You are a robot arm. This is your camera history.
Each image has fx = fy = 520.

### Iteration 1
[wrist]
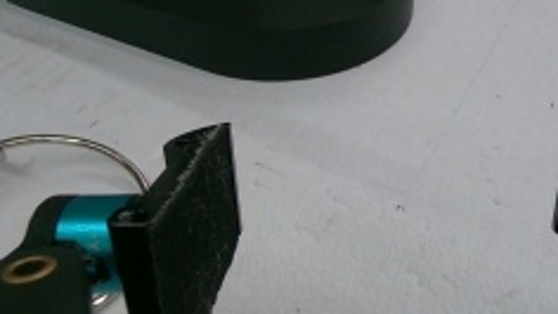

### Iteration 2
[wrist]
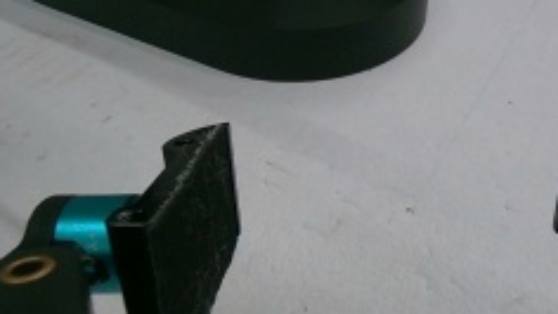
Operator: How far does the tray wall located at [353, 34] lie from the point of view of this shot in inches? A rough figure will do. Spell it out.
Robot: ten inches
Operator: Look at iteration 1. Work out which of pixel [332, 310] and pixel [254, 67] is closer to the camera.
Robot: pixel [332, 310]
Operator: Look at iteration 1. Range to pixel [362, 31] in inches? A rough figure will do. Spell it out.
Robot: ten inches
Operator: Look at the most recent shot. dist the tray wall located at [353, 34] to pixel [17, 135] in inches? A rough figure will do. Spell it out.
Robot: six inches
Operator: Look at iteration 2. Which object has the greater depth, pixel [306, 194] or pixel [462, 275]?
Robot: pixel [306, 194]
